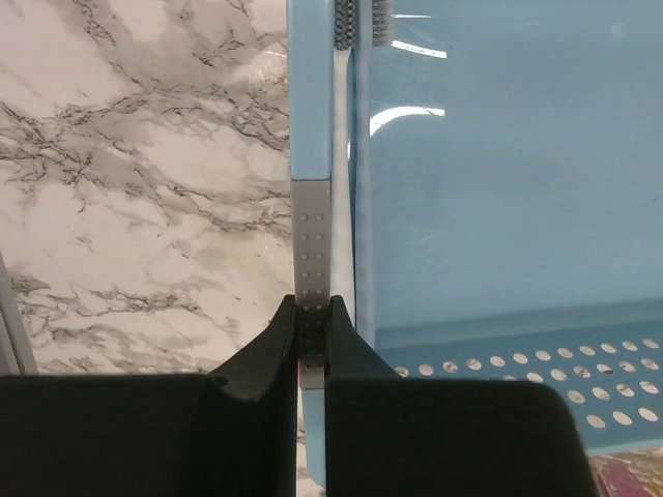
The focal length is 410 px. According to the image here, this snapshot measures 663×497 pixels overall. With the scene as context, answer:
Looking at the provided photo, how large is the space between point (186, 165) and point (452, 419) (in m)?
0.30

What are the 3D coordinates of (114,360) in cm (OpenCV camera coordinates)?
(-21.1, 10.2, 38.4)

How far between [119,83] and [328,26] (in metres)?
0.25

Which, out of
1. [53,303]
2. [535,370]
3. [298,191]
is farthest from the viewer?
[53,303]

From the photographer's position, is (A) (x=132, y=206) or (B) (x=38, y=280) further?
(B) (x=38, y=280)

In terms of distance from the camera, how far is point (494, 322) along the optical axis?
26.0 cm

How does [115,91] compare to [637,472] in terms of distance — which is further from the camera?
[637,472]

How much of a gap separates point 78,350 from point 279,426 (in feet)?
1.32

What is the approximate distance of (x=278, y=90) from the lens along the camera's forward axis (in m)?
0.27

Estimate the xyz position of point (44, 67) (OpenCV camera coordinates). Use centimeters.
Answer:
(-20.7, -13.2, 28.5)

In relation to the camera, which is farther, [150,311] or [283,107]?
[150,311]

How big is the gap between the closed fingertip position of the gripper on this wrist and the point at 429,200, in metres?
0.12

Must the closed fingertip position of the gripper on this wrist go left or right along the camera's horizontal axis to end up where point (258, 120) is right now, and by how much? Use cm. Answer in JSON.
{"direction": "left", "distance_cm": 4.6}

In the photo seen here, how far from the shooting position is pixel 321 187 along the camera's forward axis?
0.11 m

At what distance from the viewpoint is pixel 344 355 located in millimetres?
89

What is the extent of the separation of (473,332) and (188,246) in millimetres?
223

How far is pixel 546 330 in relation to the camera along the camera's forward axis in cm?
26.0

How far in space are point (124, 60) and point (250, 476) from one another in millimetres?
301

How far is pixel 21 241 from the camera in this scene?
1.141 ft

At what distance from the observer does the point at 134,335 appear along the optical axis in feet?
1.21

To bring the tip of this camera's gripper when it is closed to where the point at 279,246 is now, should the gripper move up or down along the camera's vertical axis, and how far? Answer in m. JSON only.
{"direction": "up", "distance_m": 0.024}

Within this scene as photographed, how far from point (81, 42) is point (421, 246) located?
26.7cm

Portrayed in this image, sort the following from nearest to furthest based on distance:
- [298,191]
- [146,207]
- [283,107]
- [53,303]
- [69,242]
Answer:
[298,191] → [283,107] → [146,207] → [69,242] → [53,303]

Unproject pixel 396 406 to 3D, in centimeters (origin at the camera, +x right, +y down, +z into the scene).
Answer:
(0.5, 1.2, 3.3)

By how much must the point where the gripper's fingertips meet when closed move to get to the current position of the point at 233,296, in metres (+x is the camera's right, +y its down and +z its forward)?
(-0.077, 0.017, 0.186)

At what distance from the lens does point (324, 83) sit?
0.10 metres

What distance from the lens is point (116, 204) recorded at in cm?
31.9
